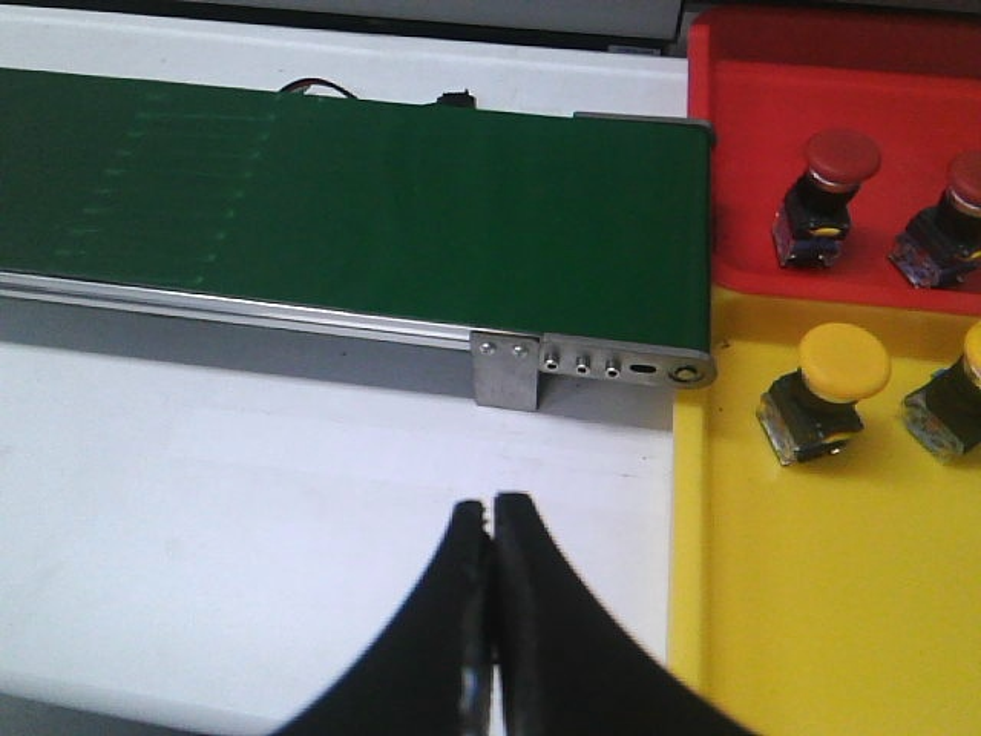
If this picture were rotated 90 degrees clockwise, which of the yellow button at (843, 359) or the red button at (843, 157) would be further left? -> the yellow button
If you swept your eyes up from the bottom edge of the picture, which of the yellow button at (843, 359) or the red button at (843, 157) would you come to first? -> the yellow button
